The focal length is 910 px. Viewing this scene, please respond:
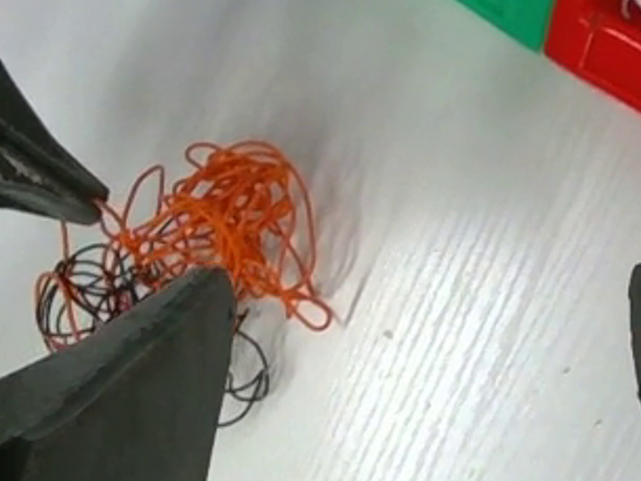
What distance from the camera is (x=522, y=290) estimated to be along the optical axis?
1.075ft

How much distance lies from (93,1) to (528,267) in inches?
9.36

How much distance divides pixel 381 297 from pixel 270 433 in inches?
2.86

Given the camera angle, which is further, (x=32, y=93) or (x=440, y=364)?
(x=32, y=93)

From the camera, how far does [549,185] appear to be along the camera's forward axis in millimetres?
325

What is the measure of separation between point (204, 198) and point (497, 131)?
4.54 inches

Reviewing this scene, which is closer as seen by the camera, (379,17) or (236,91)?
(379,17)

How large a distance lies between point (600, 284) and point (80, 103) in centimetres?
24.8

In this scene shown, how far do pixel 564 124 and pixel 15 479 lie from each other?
0.908 feet

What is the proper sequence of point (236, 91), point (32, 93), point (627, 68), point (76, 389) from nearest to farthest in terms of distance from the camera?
point (76, 389) < point (627, 68) < point (236, 91) < point (32, 93)

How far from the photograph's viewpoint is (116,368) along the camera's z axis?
10.3 centimetres

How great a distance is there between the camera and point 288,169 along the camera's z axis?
14.43 inches

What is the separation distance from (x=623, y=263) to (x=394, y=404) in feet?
0.335

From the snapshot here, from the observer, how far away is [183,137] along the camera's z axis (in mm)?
399

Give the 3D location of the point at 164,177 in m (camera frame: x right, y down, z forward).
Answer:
(-0.066, -0.028, 0.402)

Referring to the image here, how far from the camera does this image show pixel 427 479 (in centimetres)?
34.2

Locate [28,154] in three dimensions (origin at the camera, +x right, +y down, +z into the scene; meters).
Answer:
(-0.089, -0.027, 0.291)

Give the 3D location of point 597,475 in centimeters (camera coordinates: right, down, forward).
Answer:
(9.7, 8.2, 31.3)

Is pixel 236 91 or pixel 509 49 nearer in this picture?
pixel 509 49

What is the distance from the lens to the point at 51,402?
3.68 inches

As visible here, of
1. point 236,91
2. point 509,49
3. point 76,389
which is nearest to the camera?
point 76,389

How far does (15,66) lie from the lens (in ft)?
1.461

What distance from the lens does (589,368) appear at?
0.315 meters
